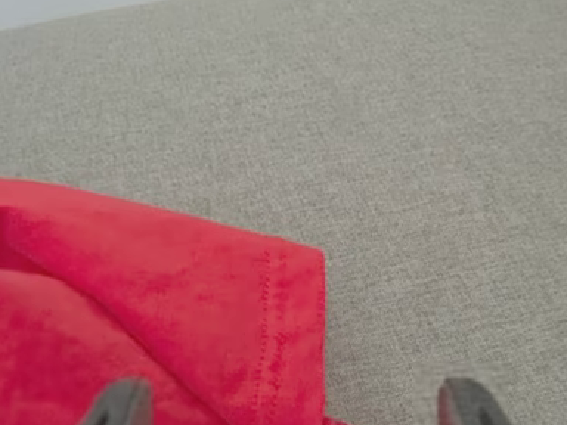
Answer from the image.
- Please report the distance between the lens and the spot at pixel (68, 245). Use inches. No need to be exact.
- 7 inches.
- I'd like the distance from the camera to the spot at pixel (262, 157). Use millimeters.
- 289 millimeters.
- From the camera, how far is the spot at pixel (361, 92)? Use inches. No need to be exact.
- 13 inches.
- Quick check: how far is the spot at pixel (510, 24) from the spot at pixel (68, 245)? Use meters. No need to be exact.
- 0.26 meters.
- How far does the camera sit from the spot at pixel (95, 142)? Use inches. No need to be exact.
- 12 inches.
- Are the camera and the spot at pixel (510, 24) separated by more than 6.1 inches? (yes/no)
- Yes.
